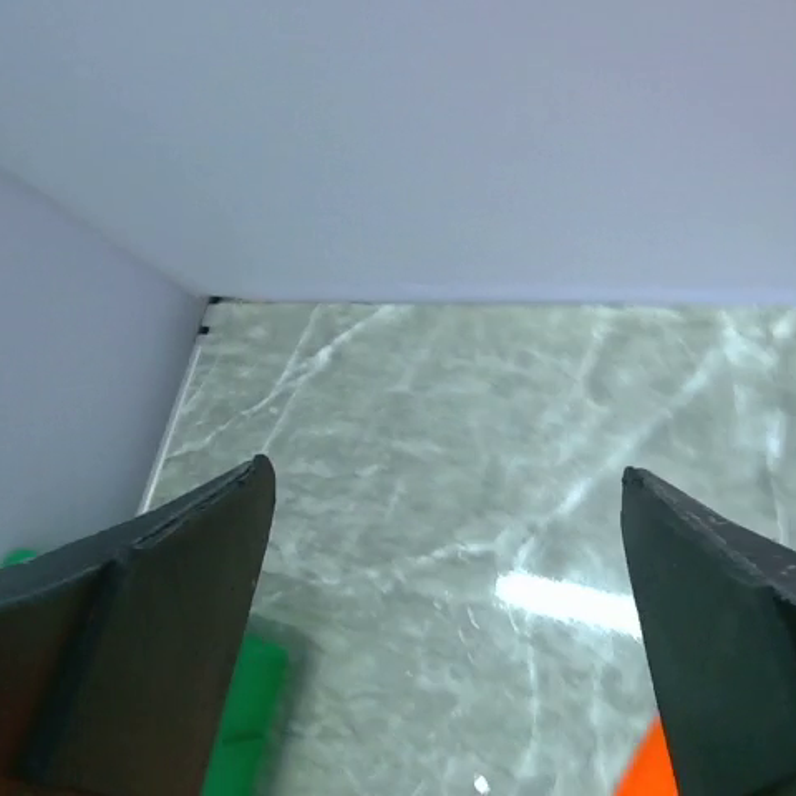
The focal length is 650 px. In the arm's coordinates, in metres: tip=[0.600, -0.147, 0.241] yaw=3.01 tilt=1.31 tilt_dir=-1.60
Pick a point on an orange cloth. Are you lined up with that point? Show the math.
Orange cloth: pixel (645, 770)
Spot straight below the gripper: (622, 594)
Gap right in the picture ≈ 0.003 m
Gap up in the picture ≈ -0.079 m
Picture right, in the arm's axes = (cos(yaw), sin(yaw)) = (cos(3.01), sin(3.01)) = (-0.991, 0.131)
Picture up, in the arm's axes = (-sin(yaw), cos(yaw)) = (-0.131, -0.991)
Move = gap right * picture right + gap up * picture up = 0.003 * (-0.991, 0.131) + (-0.079) * (-0.131, -0.991) = (0.007, 0.079) m
New position = tip + move = (0.600, -0.147) + (0.007, 0.079) = (0.607, -0.068) m
Length of the move = sqrt(0.007^2 + 0.079^2) = 0.079 m
Lined up (within 0.02 m)? 0.079 >= 0.02, so no
